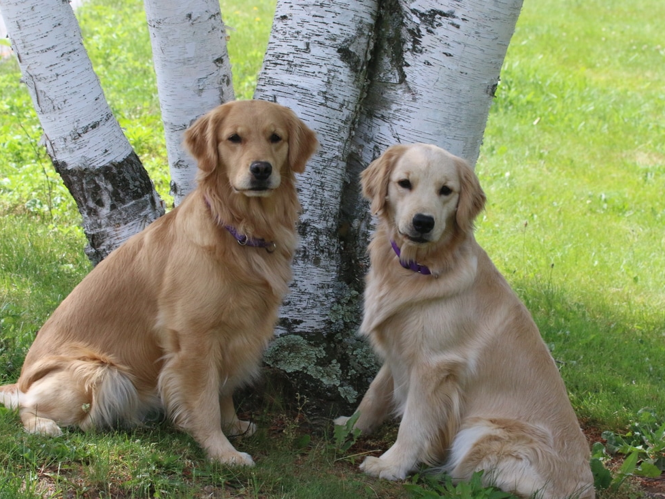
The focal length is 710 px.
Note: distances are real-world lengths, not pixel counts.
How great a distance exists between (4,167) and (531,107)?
7.64 meters

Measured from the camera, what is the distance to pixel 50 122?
12.5ft

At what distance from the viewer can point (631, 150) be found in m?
10.4

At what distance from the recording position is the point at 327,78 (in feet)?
12.1

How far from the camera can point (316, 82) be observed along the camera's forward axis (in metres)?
3.68

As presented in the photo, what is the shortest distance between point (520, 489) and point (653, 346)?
276 cm

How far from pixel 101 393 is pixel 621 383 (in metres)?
3.26

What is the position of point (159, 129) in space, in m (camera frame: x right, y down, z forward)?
(-2.04, -1.42, 8.34)

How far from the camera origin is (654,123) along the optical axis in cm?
1136

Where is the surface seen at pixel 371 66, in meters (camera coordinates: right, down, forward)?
(0.21, -0.99, 3.83)

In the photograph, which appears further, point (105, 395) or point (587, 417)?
point (587, 417)

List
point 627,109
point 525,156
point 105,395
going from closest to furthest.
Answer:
point 105,395, point 525,156, point 627,109

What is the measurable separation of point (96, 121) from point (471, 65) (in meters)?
2.03

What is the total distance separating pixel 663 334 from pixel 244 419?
3.56m

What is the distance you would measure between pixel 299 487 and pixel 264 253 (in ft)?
3.60

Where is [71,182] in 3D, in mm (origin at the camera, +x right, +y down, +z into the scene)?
(-1451, -374, 3918)

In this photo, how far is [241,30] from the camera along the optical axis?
12.7 meters

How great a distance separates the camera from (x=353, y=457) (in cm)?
354

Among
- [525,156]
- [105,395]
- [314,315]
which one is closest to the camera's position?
[105,395]

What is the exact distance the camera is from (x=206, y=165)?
130 inches

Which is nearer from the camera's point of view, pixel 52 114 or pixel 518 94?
pixel 52 114

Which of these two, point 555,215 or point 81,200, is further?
point 555,215

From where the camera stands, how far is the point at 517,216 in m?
7.83
